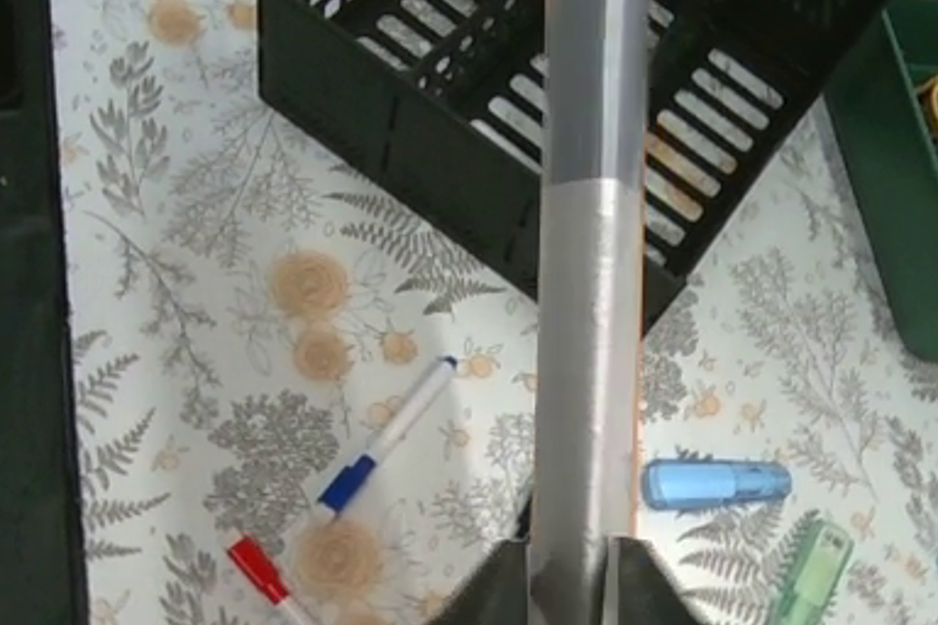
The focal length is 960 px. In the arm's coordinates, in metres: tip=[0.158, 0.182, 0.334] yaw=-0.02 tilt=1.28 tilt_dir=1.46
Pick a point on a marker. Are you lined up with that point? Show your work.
Marker: at (352, 477)
Where the gripper would land if lowered straight down: (571, 563)
Error right in the picture ≈ -0.021 m
Error up in the picture ≈ 0.122 m
Picture right, in the arm's axes = (cos(yaw), sin(yaw)) = (cos(-0.02), sin(-0.02)) = (1.000, -0.020)
Picture up, in the arm's axes = (-sin(yaw), cos(yaw)) = (0.020, 1.000)
Move = error right × picture right + error up × picture up = -0.021 × (1.000, -0.020) + 0.122 × (0.020, 1.000) = (-0.019, 0.122) m
Target = tip + move = (0.158, 0.182) + (-0.019, 0.122) = (0.139, 0.304) m
Length of the move = √((-0.019)² + 0.122²) = 0.123 m
Lined up (within 0.02 m)? 0.123 ≥ 0.02, so no
